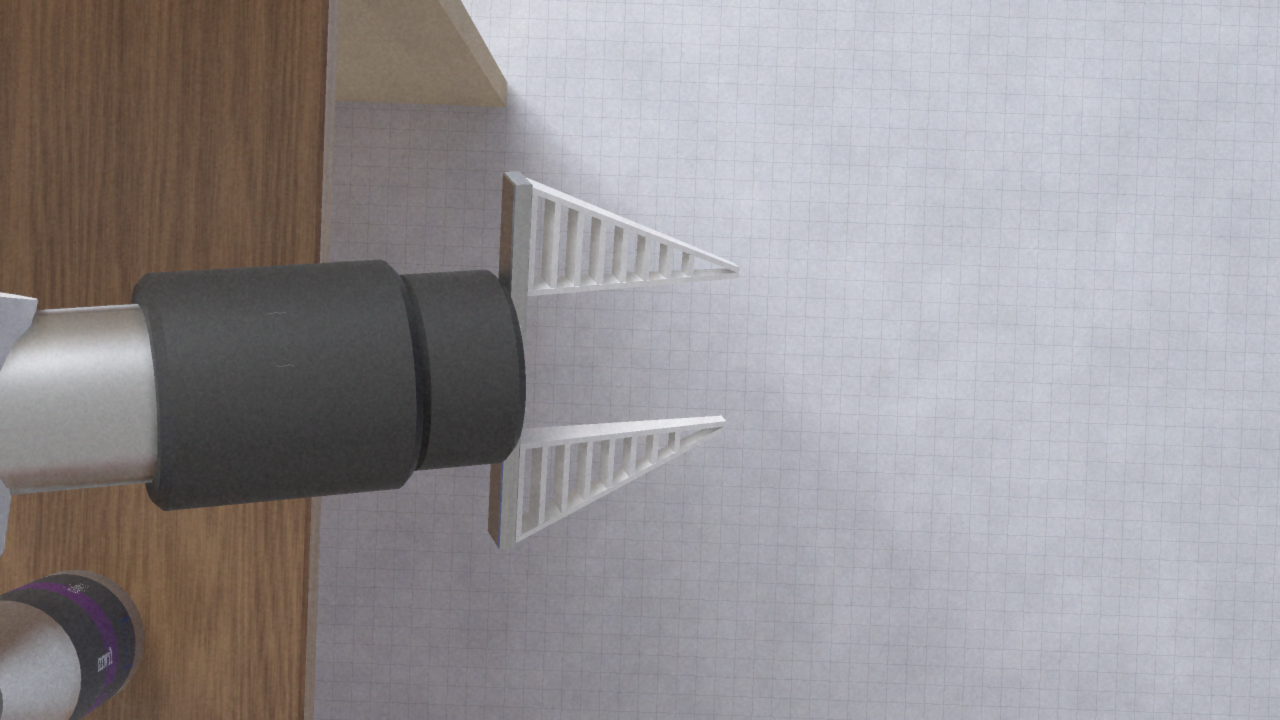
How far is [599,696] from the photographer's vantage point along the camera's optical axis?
173.1cm

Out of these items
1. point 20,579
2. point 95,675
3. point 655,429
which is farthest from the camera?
point 20,579

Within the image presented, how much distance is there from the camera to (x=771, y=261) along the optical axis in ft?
5.662

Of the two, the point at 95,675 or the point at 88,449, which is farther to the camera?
the point at 95,675

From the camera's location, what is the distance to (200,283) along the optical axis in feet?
2.101

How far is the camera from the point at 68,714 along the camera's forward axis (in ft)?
2.436

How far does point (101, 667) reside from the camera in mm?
777

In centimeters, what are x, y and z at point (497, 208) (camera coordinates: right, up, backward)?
(-11.3, 12.0, -172.6)

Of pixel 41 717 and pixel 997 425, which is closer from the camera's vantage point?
pixel 41 717

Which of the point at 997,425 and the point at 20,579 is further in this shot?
the point at 997,425

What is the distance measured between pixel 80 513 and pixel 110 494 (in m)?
0.014

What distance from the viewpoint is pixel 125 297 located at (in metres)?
0.842

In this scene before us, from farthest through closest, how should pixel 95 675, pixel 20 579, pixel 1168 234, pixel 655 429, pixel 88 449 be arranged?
pixel 1168 234
pixel 20 579
pixel 95 675
pixel 655 429
pixel 88 449

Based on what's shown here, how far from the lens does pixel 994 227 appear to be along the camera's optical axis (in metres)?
1.725

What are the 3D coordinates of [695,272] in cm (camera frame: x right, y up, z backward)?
(1.8, 2.8, -70.0)

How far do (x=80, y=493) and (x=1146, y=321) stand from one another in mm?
1080

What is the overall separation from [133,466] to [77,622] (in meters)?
0.154

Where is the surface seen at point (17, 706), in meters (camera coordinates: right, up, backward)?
(-0.203, -0.113, -0.710)

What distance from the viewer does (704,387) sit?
1.727 m

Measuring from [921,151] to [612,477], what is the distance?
1056mm

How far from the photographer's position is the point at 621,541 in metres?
1.729

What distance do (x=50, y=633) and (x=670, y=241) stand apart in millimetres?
249

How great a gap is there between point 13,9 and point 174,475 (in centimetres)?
29.1
